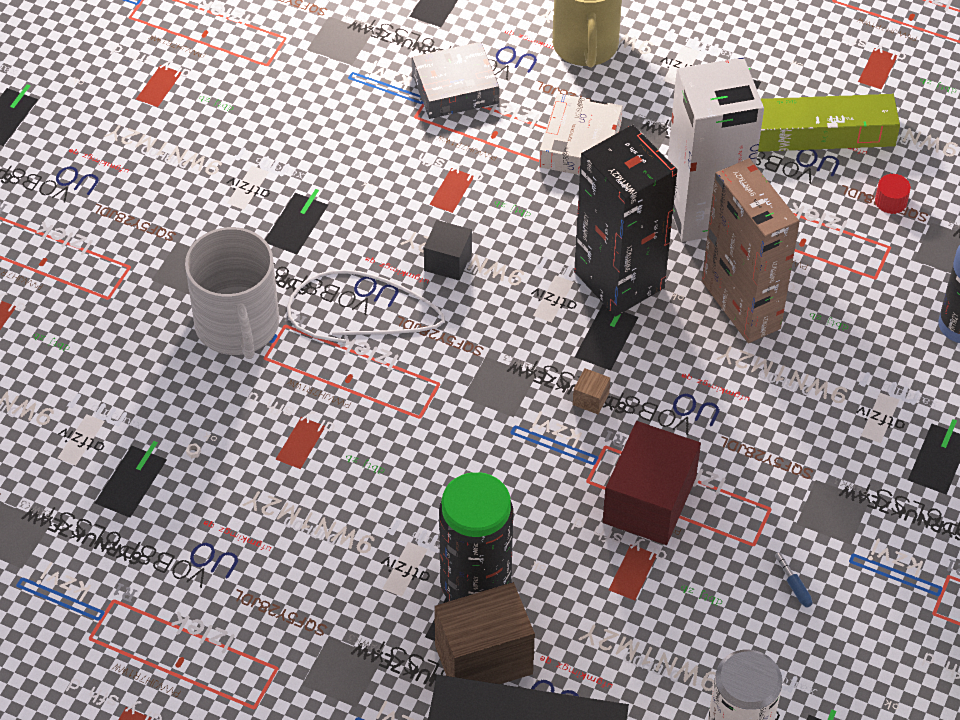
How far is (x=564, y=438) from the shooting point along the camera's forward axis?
2.493 metres

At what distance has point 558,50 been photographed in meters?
2.792

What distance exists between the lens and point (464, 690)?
2220 millimetres

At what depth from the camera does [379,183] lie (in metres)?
2.687

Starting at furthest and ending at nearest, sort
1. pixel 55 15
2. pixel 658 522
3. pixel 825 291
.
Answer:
pixel 55 15
pixel 825 291
pixel 658 522

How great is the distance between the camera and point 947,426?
250.4 centimetres

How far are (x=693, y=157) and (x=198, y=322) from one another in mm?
538

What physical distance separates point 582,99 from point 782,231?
1.259 ft

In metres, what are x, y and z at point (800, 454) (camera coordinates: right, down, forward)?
(0.324, 0.096, 2.483)

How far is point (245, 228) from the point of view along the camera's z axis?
2.650 meters

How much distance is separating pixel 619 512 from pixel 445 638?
238mm

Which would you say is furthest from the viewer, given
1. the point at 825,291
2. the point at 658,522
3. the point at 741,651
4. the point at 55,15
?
the point at 55,15

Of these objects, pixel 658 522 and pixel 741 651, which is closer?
pixel 741 651

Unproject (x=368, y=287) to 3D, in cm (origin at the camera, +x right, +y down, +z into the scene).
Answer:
(-11.8, -7.7, 260.4)

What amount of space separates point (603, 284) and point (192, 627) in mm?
565

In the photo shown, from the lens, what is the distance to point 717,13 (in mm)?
2837

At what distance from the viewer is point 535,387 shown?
2.530 m

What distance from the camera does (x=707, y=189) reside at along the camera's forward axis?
257.6 centimetres

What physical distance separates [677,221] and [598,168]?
0.224m

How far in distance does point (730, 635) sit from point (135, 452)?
0.625 metres

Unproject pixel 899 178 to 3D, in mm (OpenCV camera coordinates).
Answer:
(454, -197, 2660)

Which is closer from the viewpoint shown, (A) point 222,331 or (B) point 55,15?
(A) point 222,331

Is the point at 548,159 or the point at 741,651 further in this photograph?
the point at 548,159
